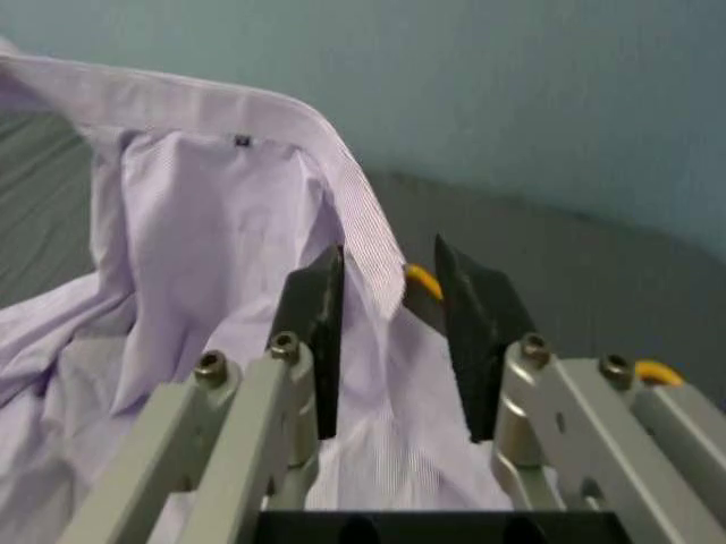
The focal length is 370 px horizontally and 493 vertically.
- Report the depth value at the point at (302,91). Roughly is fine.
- 602 mm
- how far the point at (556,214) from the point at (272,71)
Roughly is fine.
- 470 mm
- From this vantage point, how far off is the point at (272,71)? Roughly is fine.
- 608 mm
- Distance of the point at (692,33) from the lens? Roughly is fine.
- 361 mm
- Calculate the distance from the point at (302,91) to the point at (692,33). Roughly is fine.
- 491 mm
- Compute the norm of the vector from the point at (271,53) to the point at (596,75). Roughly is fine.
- 458 mm
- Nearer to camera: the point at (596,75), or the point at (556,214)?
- the point at (596,75)
